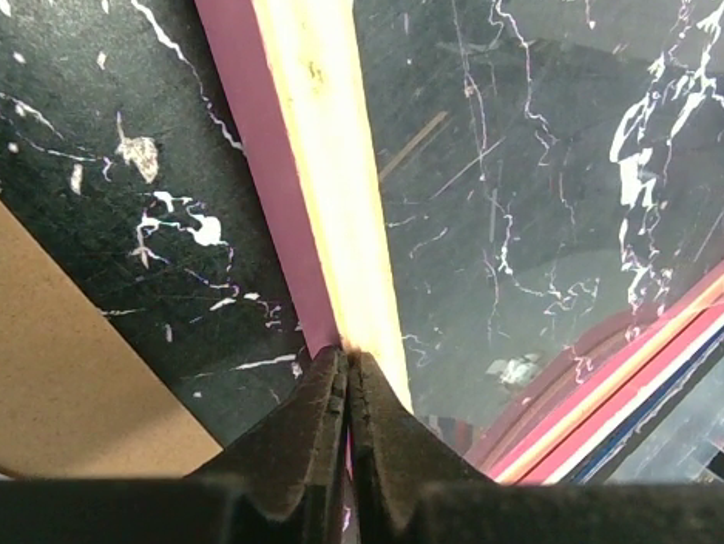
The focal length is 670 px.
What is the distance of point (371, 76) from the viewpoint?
13.4cm

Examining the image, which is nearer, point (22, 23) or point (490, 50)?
point (22, 23)

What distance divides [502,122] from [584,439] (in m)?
0.22

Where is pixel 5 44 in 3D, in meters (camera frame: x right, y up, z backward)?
(-0.048, 0.031, -0.089)

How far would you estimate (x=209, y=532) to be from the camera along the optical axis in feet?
0.10

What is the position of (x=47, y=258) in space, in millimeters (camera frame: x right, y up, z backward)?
(-50, 2, -105)

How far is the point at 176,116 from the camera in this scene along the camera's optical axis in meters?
0.11

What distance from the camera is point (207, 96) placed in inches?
4.45

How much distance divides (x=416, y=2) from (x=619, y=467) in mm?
436

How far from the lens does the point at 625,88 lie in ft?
0.66

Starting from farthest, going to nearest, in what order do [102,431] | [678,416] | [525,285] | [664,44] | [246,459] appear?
1. [678,416]
2. [525,285]
3. [664,44]
4. [102,431]
5. [246,459]

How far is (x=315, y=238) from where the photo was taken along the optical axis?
126 mm

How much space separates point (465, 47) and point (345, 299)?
0.06m

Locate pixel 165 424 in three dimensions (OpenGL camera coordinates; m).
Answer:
(-0.042, -0.033, -0.143)

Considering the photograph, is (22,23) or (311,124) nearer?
(22,23)

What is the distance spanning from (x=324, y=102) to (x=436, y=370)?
0.410 ft

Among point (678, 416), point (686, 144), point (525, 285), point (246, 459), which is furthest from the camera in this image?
point (678, 416)

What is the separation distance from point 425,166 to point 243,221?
0.05 meters

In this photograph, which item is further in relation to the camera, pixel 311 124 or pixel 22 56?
pixel 311 124

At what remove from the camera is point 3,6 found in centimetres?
8.7

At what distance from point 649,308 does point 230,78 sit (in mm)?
275

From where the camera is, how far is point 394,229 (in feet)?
0.54

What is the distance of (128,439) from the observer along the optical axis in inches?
5.45
